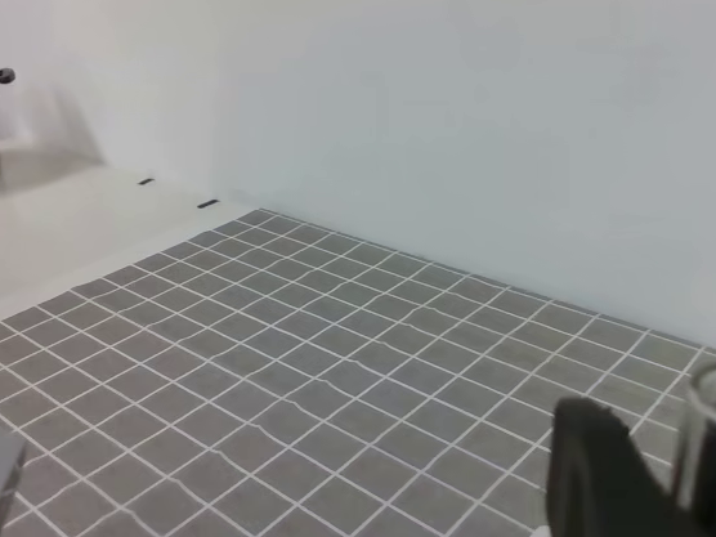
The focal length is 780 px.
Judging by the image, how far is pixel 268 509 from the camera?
0.52 meters

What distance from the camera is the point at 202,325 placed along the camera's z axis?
0.75 metres

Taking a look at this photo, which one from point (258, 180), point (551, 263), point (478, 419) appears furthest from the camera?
point (258, 180)

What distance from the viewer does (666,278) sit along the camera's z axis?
0.69 m

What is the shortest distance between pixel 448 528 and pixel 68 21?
0.99 metres

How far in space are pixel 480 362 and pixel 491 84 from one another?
260mm

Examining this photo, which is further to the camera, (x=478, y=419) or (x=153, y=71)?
(x=153, y=71)

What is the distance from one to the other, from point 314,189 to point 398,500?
502 millimetres

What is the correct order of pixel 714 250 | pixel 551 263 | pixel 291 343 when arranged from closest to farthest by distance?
pixel 714 250 < pixel 291 343 < pixel 551 263

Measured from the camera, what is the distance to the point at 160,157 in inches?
45.35

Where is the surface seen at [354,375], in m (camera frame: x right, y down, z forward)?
(-0.003, 0.091, 0.665)

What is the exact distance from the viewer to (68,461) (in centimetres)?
58.0

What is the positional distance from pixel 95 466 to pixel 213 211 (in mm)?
510

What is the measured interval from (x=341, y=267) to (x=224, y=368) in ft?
0.72

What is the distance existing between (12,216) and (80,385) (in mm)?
496

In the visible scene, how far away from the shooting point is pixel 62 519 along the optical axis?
52.5 centimetres

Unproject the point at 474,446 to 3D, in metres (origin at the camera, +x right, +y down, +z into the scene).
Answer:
(0.086, 0.131, 0.575)

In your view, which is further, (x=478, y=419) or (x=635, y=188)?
(x=635, y=188)

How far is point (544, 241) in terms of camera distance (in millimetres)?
761

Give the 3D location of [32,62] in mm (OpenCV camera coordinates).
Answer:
(-531, -336, 1293)

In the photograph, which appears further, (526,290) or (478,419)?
(526,290)

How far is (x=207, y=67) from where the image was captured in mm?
999

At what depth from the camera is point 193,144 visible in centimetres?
108.4
